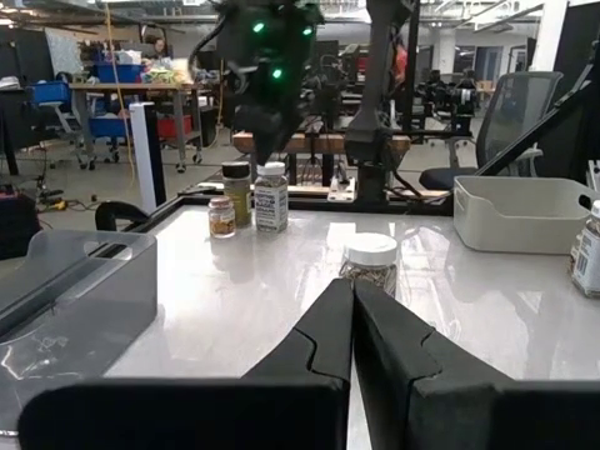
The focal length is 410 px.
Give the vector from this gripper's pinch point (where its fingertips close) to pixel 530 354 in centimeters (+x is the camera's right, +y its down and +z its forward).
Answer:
(19.8, 9.9, 25.3)

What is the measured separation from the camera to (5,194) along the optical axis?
2.671 meters

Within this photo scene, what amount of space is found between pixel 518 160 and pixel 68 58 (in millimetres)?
4540

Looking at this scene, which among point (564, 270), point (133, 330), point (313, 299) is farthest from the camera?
point (564, 270)

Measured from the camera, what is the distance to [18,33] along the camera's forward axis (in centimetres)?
381.9

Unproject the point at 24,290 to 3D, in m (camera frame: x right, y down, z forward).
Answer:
(-0.287, 0.069, 0.430)

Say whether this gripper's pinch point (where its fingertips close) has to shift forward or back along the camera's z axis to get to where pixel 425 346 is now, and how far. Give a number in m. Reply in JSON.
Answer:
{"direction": "back", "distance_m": 0.042}

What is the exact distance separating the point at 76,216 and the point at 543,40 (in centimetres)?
403.9

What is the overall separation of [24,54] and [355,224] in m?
4.444

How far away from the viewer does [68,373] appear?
30.7 cm

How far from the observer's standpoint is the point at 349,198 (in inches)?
30.72

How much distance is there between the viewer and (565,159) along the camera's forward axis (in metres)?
0.710

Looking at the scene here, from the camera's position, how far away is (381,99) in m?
0.695

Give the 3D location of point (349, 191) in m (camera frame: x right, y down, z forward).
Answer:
(0.100, -0.066, 0.814)

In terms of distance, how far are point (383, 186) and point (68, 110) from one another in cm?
420.1

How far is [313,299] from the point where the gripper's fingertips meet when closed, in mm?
357

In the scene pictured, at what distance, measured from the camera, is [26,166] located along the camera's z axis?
4275mm

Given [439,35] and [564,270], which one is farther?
[439,35]

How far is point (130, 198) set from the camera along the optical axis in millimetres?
3504

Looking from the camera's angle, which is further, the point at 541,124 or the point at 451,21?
the point at 451,21

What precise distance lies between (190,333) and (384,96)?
50.8 cm

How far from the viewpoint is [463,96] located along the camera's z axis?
2.015 metres

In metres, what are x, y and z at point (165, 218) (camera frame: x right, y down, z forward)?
(-0.237, -0.012, 0.730)

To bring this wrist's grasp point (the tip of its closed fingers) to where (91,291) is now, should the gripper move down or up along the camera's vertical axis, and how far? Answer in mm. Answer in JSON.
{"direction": "down", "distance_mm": 32}

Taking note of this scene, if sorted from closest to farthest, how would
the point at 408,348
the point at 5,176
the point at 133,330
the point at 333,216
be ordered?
the point at 408,348
the point at 133,330
the point at 333,216
the point at 5,176

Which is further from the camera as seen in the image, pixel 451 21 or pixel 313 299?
pixel 451 21

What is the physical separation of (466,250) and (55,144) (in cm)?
518.1
